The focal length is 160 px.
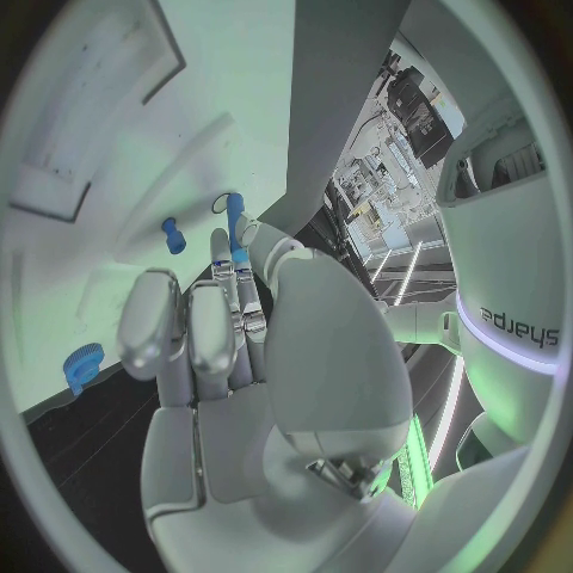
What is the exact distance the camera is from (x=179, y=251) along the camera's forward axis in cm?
10.2

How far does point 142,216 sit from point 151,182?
23mm

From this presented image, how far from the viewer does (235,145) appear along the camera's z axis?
0.10m

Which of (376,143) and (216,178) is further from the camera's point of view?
(376,143)

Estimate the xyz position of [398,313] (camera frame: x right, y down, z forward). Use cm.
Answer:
(33.1, 6.3, 38.2)

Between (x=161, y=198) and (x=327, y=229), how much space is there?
680mm

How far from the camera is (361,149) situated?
1968 mm

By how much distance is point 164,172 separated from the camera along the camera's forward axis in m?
0.07

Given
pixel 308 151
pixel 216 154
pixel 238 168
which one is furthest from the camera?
pixel 308 151

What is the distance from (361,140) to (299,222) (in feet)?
7.47

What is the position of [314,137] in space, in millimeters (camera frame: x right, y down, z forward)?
(41, -146, 164)

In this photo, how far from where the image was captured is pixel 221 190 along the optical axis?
0.12m

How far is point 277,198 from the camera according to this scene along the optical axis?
0.776ft

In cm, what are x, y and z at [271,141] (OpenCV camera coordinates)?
(-0.8, -10.3, 12.2)

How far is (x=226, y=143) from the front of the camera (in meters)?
0.09

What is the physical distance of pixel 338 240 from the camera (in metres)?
0.66

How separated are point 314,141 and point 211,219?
14.8 cm

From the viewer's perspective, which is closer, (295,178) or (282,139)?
(282,139)

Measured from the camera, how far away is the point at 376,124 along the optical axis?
151.9cm

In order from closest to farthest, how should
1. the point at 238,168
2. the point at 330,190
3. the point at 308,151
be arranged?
the point at 238,168
the point at 308,151
the point at 330,190

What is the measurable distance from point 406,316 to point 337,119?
415mm

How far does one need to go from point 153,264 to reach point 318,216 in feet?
2.18

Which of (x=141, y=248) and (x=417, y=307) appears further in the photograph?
(x=417, y=307)
